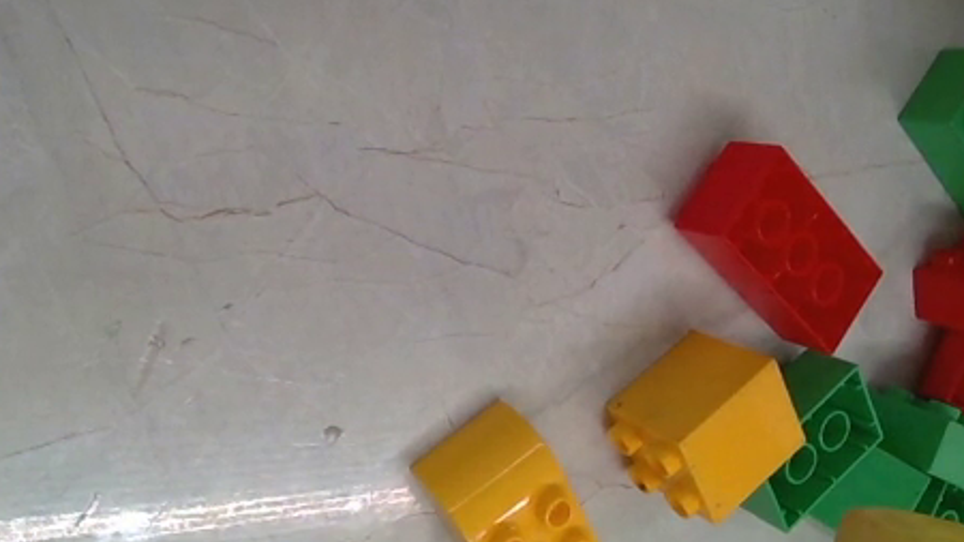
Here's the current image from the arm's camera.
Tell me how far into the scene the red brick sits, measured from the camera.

Close to 23.8 cm.

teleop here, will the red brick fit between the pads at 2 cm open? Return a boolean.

false

